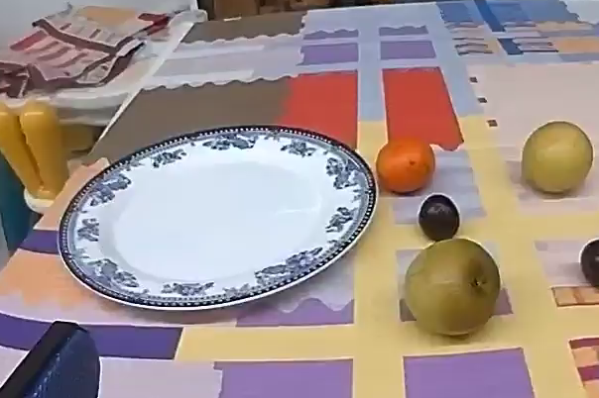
With columns numbered from the left edge, is the column shift that would bring the pear to the centre positive or negative?
(1) negative
(2) positive
1
Which of the plum or the pear sits with a smaller gap to the image's lower border?
(1) the pear
(2) the plum
1
If this picture were rotated 90 degrees clockwise, which of the pear or the plum would be further left?
(1) the pear
(2) the plum
1
